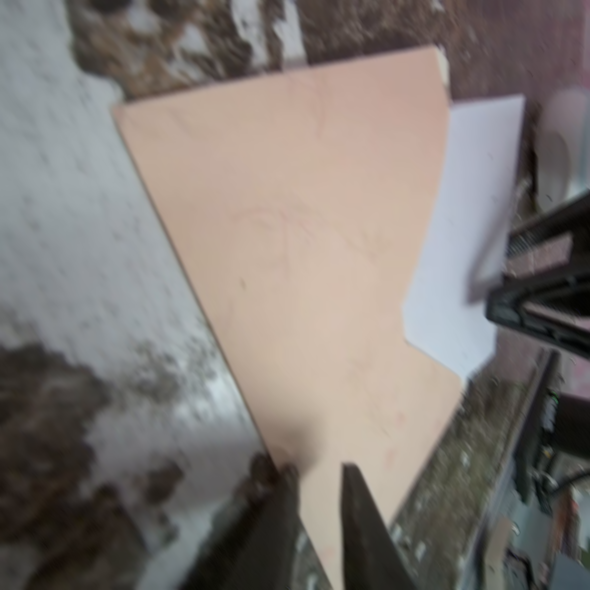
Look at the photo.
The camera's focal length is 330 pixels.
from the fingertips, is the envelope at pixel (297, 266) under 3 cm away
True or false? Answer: false
